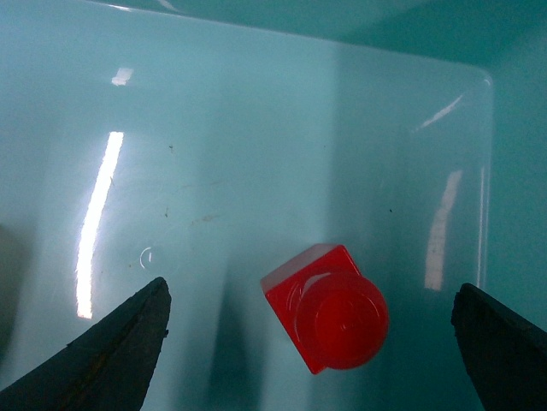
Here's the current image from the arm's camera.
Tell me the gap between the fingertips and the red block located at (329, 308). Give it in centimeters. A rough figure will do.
about 1cm
